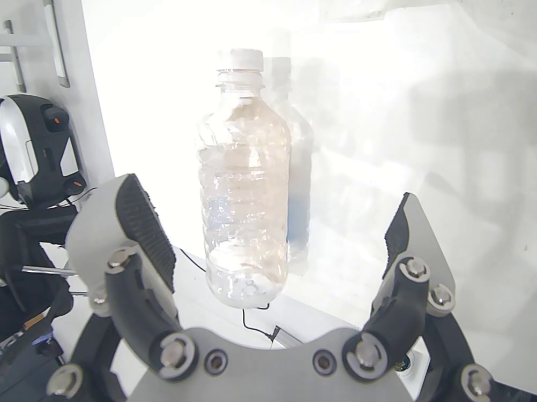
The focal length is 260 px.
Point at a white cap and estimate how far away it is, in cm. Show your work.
Pixel: (236, 59)
Endpoints: (220, 59), (263, 60)
Apparent span = sqrt((263 - 220)^2 + (60 - 59)^2) = 43 px
True span: about 2.5 cm
Distance = focal length * true span / apparent span = 260 * 2.5 / 43 = 15.1 cm
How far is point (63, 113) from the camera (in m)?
1.47
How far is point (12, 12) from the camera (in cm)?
149.1
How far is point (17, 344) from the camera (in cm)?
116.0
